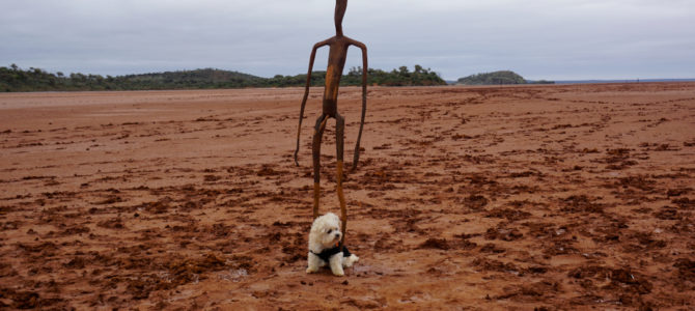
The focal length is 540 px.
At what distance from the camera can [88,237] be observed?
257 inches

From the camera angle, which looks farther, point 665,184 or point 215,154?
point 215,154

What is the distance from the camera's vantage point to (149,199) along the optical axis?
8.59 metres

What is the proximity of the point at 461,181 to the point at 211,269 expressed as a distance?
5.16 meters

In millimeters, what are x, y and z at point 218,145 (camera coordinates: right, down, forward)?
(-3502, -267, 14727)

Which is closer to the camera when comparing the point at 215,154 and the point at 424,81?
the point at 215,154

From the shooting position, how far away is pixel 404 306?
435 cm

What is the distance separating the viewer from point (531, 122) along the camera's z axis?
55.9 ft

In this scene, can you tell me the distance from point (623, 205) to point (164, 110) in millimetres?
22304

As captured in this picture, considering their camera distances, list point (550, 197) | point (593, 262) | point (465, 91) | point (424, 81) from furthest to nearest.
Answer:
point (424, 81), point (465, 91), point (550, 197), point (593, 262)

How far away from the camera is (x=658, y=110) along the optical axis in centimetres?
1845

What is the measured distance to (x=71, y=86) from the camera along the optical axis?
5456 centimetres

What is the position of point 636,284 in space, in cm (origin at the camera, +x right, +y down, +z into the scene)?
(248, 111, 466)

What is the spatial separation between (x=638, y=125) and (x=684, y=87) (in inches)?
780

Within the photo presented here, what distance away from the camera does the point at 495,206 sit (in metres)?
7.56

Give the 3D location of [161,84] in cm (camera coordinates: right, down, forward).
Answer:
(-2380, -908, 6944)

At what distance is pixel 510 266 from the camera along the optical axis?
5.20 meters

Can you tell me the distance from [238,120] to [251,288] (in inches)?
637

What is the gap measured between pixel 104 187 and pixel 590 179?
8.40m

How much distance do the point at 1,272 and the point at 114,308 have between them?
5.75 ft

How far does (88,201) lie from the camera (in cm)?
851

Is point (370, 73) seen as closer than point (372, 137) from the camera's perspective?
No

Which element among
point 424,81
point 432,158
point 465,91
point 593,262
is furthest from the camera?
point 424,81
